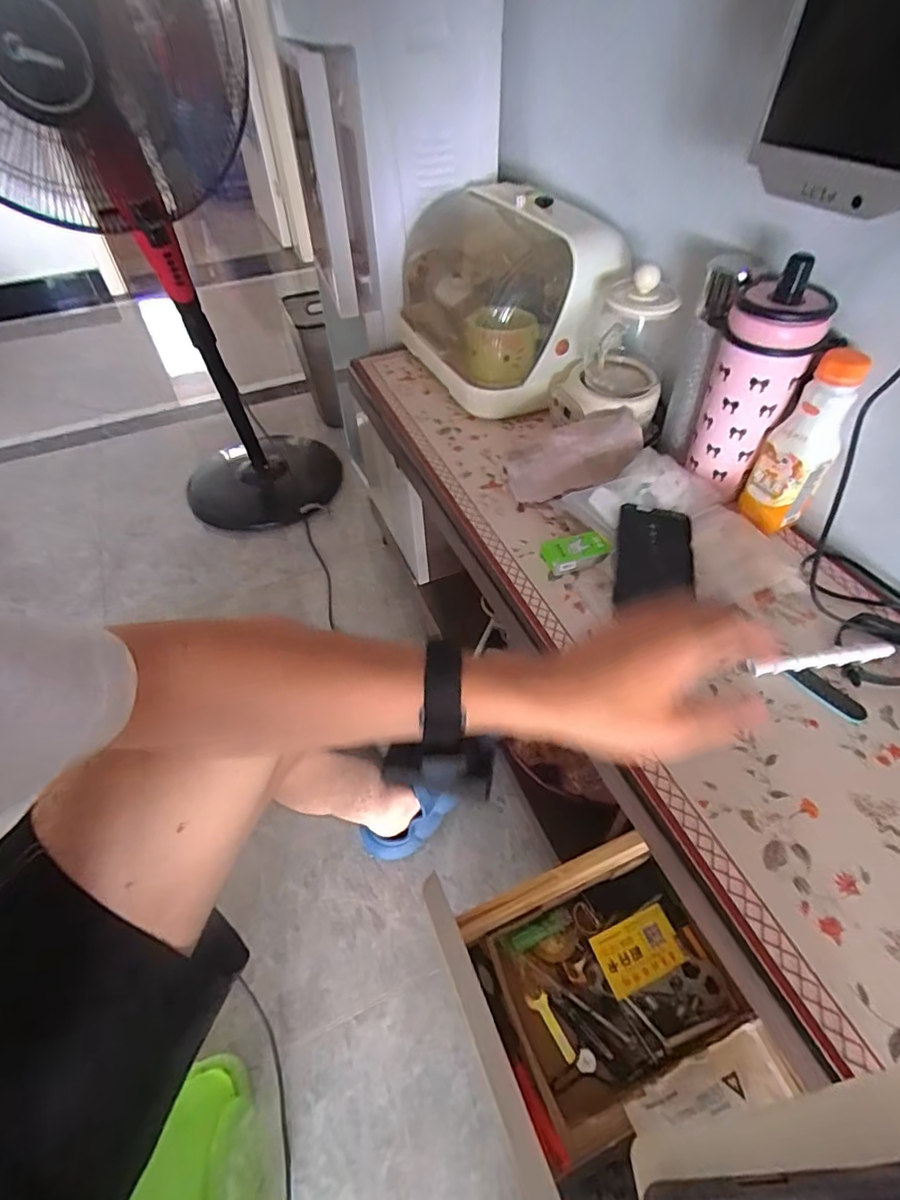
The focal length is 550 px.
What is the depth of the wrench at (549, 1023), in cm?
52.9
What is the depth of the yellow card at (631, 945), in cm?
54.7
